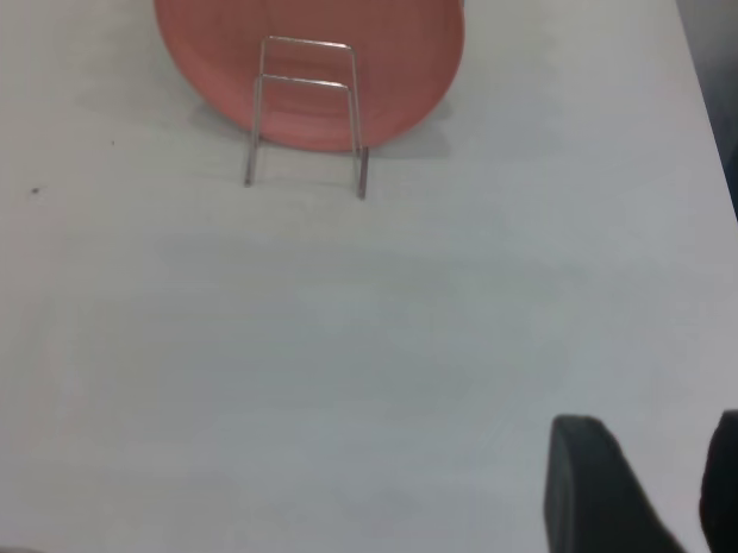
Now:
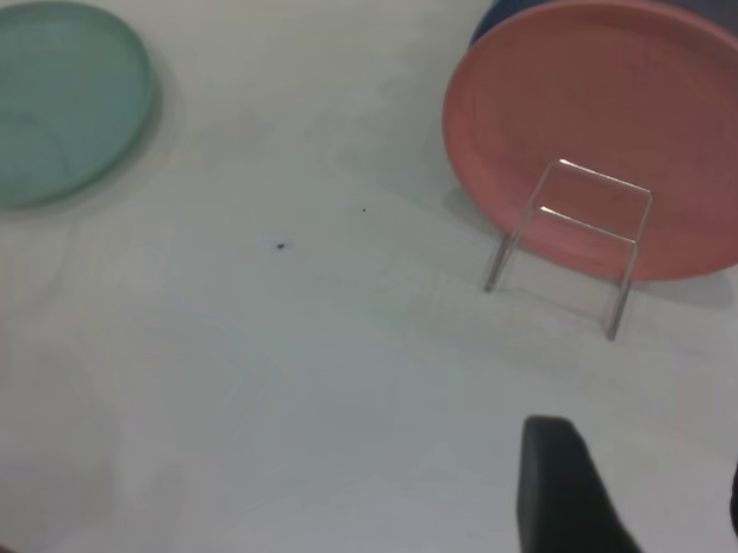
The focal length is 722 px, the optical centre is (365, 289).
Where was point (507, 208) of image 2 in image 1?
[245, 108]
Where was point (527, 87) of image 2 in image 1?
out of view
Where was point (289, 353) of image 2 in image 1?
[69, 282]
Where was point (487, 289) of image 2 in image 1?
[247, 183]
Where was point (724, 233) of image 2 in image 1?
[421, 80]
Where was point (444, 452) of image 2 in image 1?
[241, 324]
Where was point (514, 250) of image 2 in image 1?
[262, 145]
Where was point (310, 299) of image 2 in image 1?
[78, 230]
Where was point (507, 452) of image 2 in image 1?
[297, 308]
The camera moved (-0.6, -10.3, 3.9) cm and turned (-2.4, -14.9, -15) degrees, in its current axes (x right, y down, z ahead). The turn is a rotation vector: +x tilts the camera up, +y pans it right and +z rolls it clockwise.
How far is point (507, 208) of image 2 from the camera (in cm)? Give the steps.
Same point in image 1: (245, 108)
Lens distortion: small
Without the rotation = (245, 108) rotated by (2.4, 14.9, 15) degrees = (487, 75)
Parallax in y = 75 - 208 = -133 px
Pixels from centre = 75 - 289 = -214 px
Depth = (focal length * move down - pixels from centre * move ahead) / parallax = (722 * (-10.3) - (-214) * 3.9) / (-133) = (-7436.6 - (-834.6)) / (-133) = -6602 / (-133) = 49.6 cm
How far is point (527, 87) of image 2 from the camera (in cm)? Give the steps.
Same point in image 1: out of view, so can't triangulate
Depth by eye: about 42.3 cm
